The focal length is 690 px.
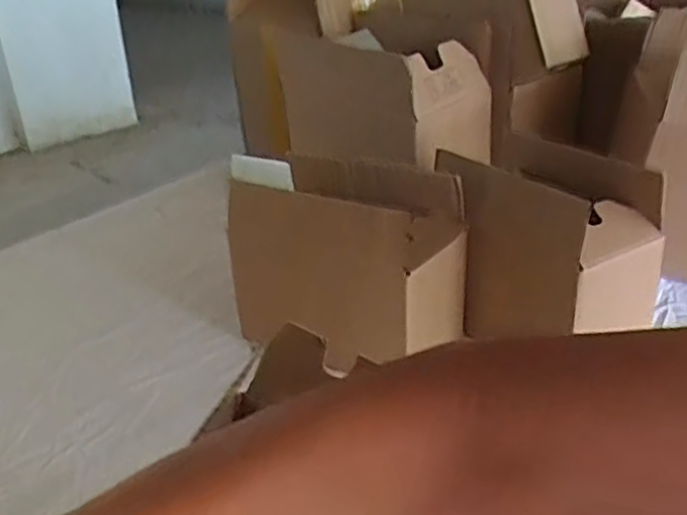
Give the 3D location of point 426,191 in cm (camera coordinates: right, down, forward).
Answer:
(7.0, -5.6, 57.8)

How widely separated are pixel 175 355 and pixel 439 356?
44.5 centimetres

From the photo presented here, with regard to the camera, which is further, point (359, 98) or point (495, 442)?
point (359, 98)

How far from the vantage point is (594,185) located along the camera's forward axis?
2.002ft

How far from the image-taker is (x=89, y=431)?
1.849 feet

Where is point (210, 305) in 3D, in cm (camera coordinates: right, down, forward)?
(-14.1, 5.1, 73.1)

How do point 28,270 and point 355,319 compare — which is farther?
point 28,270

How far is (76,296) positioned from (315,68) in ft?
1.350

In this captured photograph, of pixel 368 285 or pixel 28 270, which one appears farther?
pixel 28 270

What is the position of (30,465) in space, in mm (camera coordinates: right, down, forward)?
(-244, 162, 537)

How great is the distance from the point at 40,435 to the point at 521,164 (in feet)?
1.605

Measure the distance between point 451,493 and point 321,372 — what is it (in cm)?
14.7

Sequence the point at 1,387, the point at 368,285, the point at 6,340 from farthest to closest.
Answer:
the point at 6,340
the point at 1,387
the point at 368,285

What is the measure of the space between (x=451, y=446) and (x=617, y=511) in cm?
5.8

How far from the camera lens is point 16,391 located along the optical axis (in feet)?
2.045

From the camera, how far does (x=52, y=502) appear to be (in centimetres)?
50.0

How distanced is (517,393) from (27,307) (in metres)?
0.650

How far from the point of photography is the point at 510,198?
591mm

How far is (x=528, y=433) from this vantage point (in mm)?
223

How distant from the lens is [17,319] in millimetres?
726

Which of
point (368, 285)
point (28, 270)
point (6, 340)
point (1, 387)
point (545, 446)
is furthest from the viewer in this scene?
point (28, 270)

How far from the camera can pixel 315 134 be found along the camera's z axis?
1018 millimetres

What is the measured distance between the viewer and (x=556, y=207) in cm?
57.1
